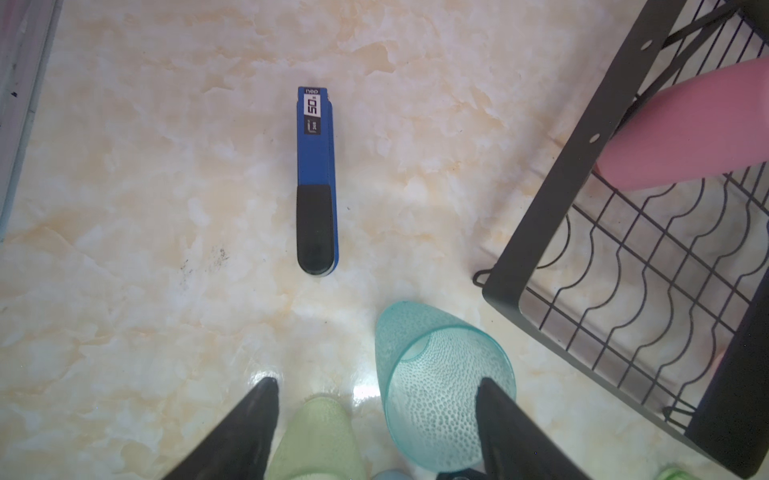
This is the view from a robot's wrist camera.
1. Sideways, where's the teal cup compared to the fingertips? Reply in plain English.
The lateral shift required before the jaws line up with the teal cup is 5 centimeters to the right.
2. how about the teal cup, up or down from the tool axis in the gripper cam? Reply in plain English.
In image space, the end effector points at the teal cup after moving down.
